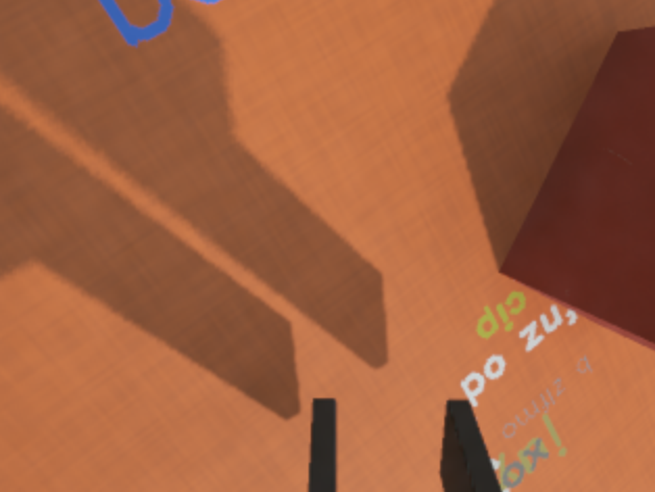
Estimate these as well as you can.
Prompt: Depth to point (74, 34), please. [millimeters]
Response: ~69 millimeters.

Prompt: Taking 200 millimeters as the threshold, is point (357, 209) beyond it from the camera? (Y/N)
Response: N.

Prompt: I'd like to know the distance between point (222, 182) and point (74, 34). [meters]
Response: ~0.029 meters.

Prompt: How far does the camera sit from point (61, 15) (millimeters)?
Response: ~68 millimeters.

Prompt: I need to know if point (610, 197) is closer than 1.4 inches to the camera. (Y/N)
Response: N.

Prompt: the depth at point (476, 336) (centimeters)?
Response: ~10.7 centimeters.

